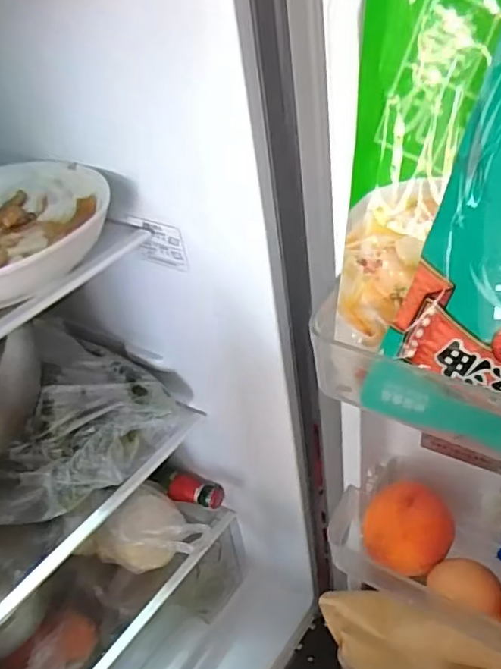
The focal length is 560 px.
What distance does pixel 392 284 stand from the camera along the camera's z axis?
31.2cm

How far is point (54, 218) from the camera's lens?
48.8 centimetres

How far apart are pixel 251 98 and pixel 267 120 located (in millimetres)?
17

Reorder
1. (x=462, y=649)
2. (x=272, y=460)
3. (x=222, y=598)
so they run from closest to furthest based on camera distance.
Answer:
(x=462, y=649), (x=272, y=460), (x=222, y=598)

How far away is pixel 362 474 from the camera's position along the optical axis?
43.4cm

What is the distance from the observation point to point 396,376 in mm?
303

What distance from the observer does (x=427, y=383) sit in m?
0.299

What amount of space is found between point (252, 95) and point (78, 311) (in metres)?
0.367

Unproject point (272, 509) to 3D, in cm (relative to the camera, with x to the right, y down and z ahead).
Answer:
(2.8, 21.6, 65.2)

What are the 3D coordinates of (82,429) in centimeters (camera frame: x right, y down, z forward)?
(-14.9, 9.2, 51.3)

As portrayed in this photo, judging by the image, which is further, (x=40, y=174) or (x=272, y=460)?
(x=272, y=460)

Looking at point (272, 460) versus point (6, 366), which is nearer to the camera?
point (6, 366)

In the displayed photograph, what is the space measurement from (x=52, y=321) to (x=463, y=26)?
496 mm

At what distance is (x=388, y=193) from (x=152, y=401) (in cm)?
32.5

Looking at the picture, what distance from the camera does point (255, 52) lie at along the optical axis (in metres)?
0.359

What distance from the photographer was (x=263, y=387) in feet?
1.650

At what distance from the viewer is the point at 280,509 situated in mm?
642

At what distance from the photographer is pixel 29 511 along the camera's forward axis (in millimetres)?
481

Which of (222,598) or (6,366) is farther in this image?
(222,598)

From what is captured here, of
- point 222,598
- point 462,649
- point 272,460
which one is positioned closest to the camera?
point 462,649

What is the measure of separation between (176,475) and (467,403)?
455 mm

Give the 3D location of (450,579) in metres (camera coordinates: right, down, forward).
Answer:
(0.148, 0.181, 0.372)

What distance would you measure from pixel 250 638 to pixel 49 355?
0.477 meters
